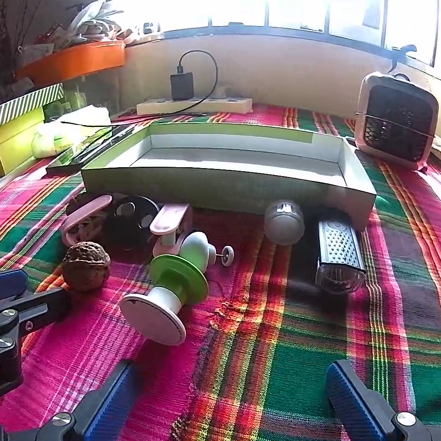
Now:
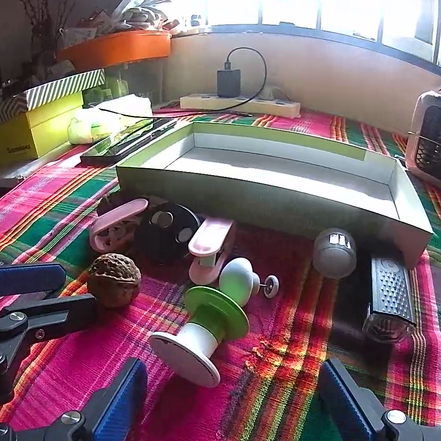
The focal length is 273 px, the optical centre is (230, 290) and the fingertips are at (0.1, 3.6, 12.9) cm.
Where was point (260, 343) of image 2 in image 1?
[221, 304]
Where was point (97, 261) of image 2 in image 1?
[70, 250]
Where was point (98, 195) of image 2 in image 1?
[66, 200]
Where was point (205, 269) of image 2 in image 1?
[167, 248]
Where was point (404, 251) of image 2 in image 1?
[349, 212]
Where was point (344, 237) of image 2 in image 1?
[291, 205]
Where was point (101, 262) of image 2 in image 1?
[73, 250]
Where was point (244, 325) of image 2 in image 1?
[204, 285]
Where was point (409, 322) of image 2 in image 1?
[358, 269]
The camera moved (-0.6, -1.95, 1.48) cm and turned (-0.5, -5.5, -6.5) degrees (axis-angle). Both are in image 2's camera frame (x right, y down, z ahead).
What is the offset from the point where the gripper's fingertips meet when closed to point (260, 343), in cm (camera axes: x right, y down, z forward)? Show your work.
Match in image 1: (221, 304)
Lens distortion: small
Corrected for the turn = (221, 304) rotated by (0.5, 5.5, 6.5) degrees = (246, 302)
Disparity in y = 302 - 343 = -41 px
Pixels from centre = 302 - 290 = 12 px
Depth = (focal length · move down - pixels from centre · move ahead) / disparity = (273 · (-1.95) - 12 · 1.48) / (-41) = (-532.35 - 17.76) / (-41) = -550.11 / (-41) = 13.4 cm
Right of the camera = (x - centre x) · depth / focal length = (260 - 230) · 13.4 / 273 = 1.5 cm
Down from the camera = (y - centre y) · depth / focal length = (343 - 290) · 13.4 / 273 = 2.6 cm
From the fingertips = (right, down, depth) - fingertips = (1.5, 2.6, 13.4) - (0.1, 3.6, 12.9) = (1.4, -1.0, 0.5) cm
Between the fingers? maybe
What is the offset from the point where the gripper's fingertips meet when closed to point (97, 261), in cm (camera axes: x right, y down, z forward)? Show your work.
Match in image 1: (70, 250)
Lens distortion: too large to triangulate
Depth ≈ 13.6 cm
Right of the camera ≈ -7.2 cm
Down from the camera ≈ -1.6 cm
From the fingertips = (right, down, depth) - fingertips = (-7.2, -1.6, 13.6) - (0.1, 3.6, 12.9) = (-7.3, -5.2, 0.7) cm
Between the fingers? no
